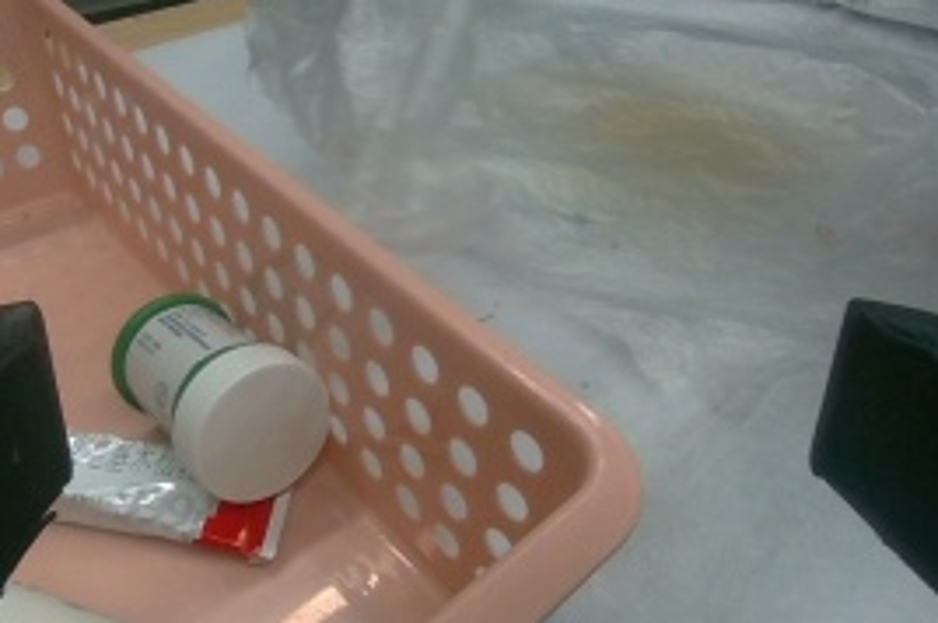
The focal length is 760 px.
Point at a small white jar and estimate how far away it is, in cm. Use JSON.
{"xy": [225, 386], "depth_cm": 18.2}
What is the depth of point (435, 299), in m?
0.16
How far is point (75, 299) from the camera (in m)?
0.27
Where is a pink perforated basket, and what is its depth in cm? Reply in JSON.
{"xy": [33, 180], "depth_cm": 30.9}
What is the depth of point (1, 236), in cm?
29.9
